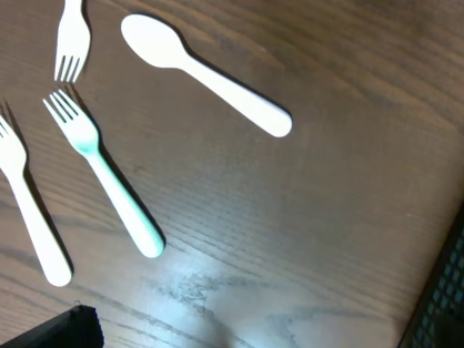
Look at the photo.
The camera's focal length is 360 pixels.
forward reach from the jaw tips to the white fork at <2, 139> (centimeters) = 22.8
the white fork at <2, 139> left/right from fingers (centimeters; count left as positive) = +22.5
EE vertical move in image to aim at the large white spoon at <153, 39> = up
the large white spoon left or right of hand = left
